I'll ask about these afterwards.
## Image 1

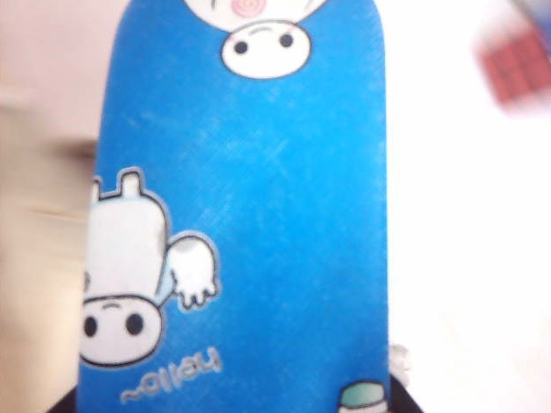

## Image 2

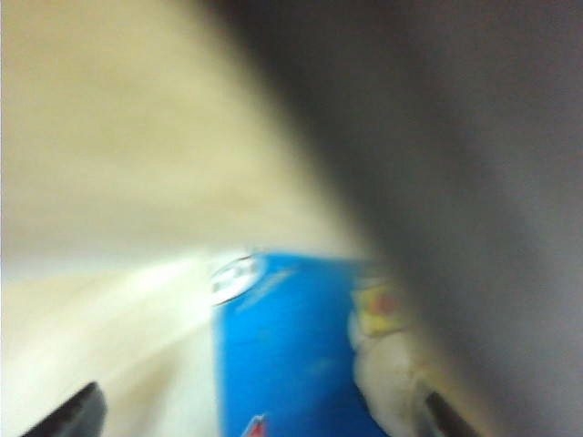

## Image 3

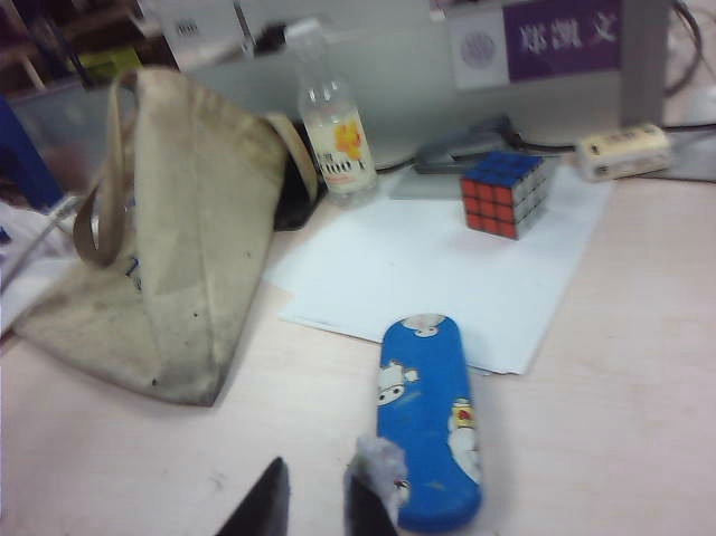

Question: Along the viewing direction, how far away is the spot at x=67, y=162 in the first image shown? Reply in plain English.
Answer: The spot at x=67, y=162 in the first image shown sits 9.8 in from the camera.

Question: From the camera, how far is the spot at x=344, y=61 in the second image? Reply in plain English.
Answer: The z-distance from the camera to the spot at x=344, y=61 in the second image is 8.1 in.

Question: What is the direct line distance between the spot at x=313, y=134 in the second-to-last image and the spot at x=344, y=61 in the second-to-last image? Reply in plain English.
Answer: The real-world distance between the spot at x=313, y=134 in the second-to-last image and the spot at x=344, y=61 in the second-to-last image is approximately 1.8 in.

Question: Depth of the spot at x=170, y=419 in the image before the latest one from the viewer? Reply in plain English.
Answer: Measured from the camera, the spot at x=170, y=419 in the image before the latest one is 5.7 in away.

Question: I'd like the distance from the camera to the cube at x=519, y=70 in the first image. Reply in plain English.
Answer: The range from the camera to the cube at x=519, y=70 in the first image is 10.5 in.

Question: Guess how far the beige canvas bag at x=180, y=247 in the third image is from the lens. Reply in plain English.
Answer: The distance between the lens and the beige canvas bag at x=180, y=247 in the third image is 18.8 in.

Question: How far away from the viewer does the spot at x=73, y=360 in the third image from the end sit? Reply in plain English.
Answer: Seen from the camera, the spot at x=73, y=360 in the third image from the end lies at a depth of 9.7 in.

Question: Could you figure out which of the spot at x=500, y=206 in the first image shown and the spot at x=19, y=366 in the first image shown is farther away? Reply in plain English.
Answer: Of the spot at x=500, y=206 in the first image shown and the spot at x=19, y=366 in the first image shown, the more remote from the camera is the spot at x=500, y=206 in the first image shown.

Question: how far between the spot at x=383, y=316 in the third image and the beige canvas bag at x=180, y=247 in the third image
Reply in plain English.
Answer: In the real scene, the spot at x=383, y=316 in the third image and the beige canvas bag at x=180, y=247 in the third image are separated by 7.9 in, point to point.

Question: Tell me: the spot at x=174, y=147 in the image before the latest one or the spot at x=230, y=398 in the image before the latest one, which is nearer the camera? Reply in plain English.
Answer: Between the spot at x=230, y=398 in the image before the latest one and the spot at x=174, y=147 in the image before the latest one, the nearer to the camera turns out to be the spot at x=230, y=398 in the image before the latest one.

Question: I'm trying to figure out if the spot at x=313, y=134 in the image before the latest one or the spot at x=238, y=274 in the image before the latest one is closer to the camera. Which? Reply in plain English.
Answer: Of the spot at x=313, y=134 in the image before the latest one and the spot at x=238, y=274 in the image before the latest one, the camera is closer to the spot at x=238, y=274 in the image before the latest one.

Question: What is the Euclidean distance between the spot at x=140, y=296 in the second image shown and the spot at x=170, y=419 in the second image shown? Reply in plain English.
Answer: The spot at x=170, y=419 in the second image shown lies at a distance from the spot at x=140, y=296 in the second image shown of about 1.9 in.

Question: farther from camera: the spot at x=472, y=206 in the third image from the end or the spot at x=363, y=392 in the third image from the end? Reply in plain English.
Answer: When the spot at x=472, y=206 in the third image from the end and the spot at x=363, y=392 in the third image from the end are compared by camera distance, the farther is the spot at x=472, y=206 in the third image from the end.

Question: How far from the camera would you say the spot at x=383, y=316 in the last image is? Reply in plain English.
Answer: Relative to the camera, the spot at x=383, y=316 in the last image sits at a depth of 17.6 in.

